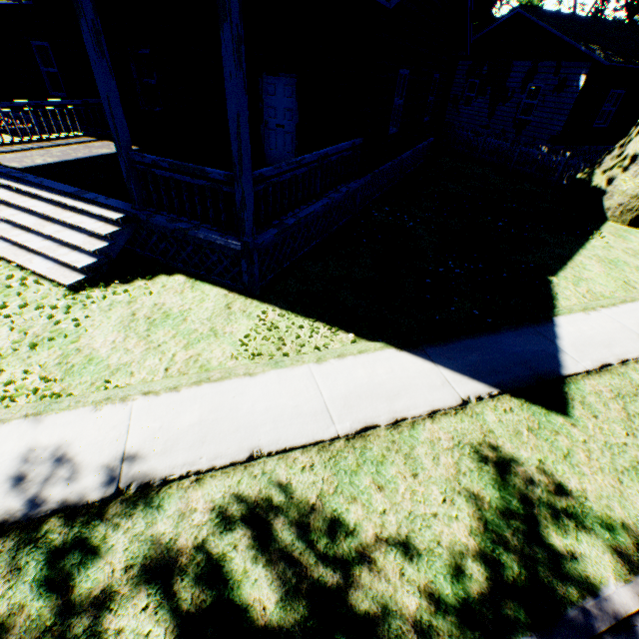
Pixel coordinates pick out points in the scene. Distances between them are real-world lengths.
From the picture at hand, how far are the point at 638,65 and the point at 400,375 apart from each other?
20024mm

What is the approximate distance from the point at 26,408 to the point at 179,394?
1648 mm

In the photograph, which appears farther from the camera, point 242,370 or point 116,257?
point 116,257

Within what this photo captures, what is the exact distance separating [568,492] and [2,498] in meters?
5.49

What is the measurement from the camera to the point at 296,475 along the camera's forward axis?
3254 millimetres

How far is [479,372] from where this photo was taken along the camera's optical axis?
4.59 m

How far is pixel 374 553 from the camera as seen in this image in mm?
2768

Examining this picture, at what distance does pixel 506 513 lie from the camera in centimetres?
309

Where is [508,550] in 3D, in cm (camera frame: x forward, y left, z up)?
(285, -169, -206)

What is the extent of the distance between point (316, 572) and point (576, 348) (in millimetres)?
5134

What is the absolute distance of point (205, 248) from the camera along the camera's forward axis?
5.87 m

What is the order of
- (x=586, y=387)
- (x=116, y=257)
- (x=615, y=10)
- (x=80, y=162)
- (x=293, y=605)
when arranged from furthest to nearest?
(x=615, y=10), (x=80, y=162), (x=116, y=257), (x=586, y=387), (x=293, y=605)

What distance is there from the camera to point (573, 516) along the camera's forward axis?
10.2ft

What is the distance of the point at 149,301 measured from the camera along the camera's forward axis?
560cm

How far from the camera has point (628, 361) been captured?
196 inches

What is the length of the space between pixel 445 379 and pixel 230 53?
16.2ft

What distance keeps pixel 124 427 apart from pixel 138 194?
4370 millimetres

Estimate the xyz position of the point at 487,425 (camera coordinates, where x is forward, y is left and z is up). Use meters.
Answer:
(3.88, -2.04, -1.29)

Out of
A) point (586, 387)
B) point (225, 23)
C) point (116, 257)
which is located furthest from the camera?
point (116, 257)

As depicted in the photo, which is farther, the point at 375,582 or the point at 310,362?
the point at 310,362

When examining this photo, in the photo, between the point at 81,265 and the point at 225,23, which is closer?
the point at 225,23

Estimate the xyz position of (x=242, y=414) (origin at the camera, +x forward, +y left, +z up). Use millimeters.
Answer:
(3787, 917, -1130)

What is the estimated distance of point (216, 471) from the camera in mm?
3238
